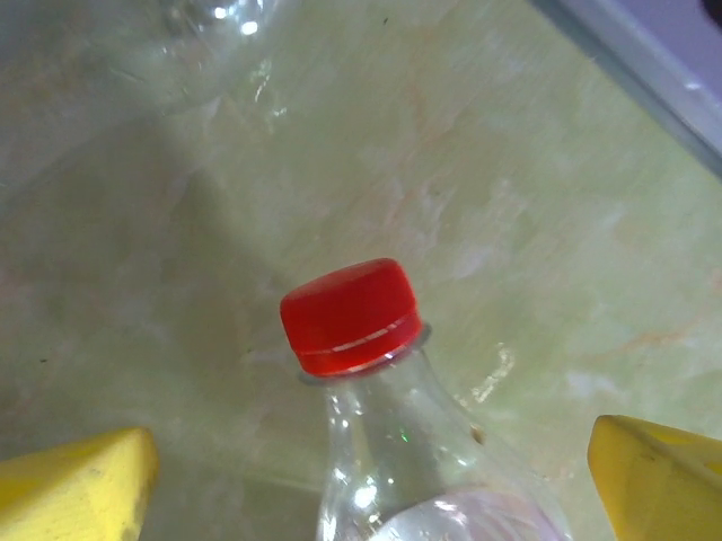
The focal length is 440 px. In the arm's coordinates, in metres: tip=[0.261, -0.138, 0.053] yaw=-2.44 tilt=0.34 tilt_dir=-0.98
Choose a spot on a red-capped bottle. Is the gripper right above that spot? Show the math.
Red-capped bottle: at (417, 473)
Where the gripper would land: (366, 380)
Gap right in the picture ≈ 0.014 m
Gap up in the picture ≈ -0.025 m
Picture right, in the arm's axes = (cos(yaw), sin(yaw)) = (cos(-2.44), sin(-2.44)) = (-0.764, -0.645)
Picture up, in the arm's axes = (-sin(yaw), cos(yaw)) = (0.645, -0.764)
Move = gap right × picture right + gap up × picture up = 0.014 × (-0.764, -0.645) + (-0.025) × (0.645, -0.764) = (-0.027, 0.010) m
Target = tip + move = (0.261, -0.138) + (-0.027, 0.010) = (0.234, -0.128) m
Distance to move = √((-0.027)² + 0.010²) = 0.029 m
Lined up (within 0.02 m)? 0.029 ≥ 0.02, so no
